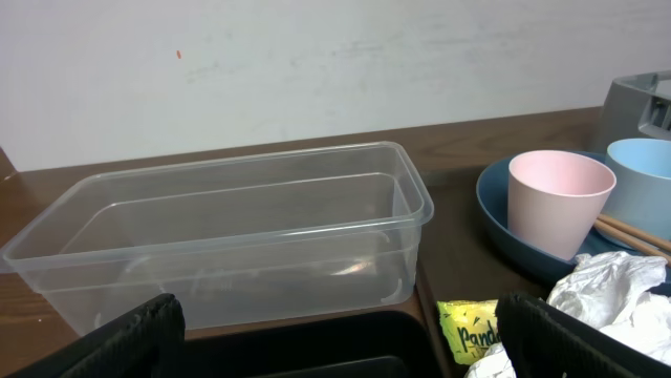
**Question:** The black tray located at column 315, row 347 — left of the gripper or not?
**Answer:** Yes

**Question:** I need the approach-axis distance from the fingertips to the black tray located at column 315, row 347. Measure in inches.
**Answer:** Approx. 4.0 inches

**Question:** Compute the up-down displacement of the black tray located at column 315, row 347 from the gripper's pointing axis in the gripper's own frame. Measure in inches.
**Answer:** 5.5 inches down

